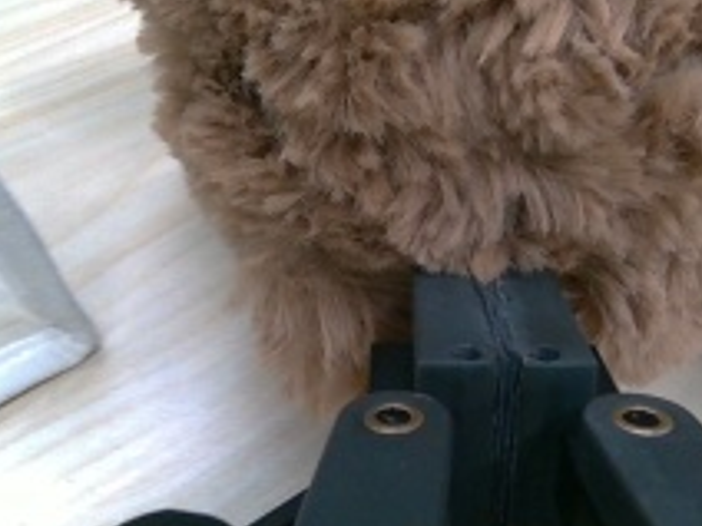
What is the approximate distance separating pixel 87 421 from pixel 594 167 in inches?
4.65

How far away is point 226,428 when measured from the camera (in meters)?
0.156

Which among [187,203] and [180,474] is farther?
[187,203]

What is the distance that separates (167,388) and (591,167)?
0.107 metres

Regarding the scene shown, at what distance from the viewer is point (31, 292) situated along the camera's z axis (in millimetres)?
155

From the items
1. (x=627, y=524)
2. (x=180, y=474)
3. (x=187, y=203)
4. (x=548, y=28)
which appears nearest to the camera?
(x=627, y=524)

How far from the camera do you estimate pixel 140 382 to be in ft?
0.533

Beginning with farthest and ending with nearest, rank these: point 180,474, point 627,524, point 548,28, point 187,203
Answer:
point 187,203 → point 180,474 → point 548,28 → point 627,524

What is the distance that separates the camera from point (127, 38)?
23.4 centimetres

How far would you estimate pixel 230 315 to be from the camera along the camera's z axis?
0.172 metres

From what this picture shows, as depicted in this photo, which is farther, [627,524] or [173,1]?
[173,1]

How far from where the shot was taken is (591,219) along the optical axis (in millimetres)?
96

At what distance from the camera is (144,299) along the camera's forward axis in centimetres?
17.5

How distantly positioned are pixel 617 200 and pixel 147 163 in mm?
142

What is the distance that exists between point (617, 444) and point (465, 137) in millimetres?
43

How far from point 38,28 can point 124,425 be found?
0.144 meters

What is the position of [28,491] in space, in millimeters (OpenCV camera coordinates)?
(-64, 46, 148)

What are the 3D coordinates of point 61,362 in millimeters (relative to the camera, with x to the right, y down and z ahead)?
(-63, 22, 162)

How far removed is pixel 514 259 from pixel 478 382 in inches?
1.10

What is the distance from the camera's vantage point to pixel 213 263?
0.182 m

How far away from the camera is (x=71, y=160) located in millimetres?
202

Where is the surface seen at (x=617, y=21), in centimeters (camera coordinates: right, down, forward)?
(3.2, -2.9, 8.5)

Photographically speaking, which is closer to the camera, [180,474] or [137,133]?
[180,474]
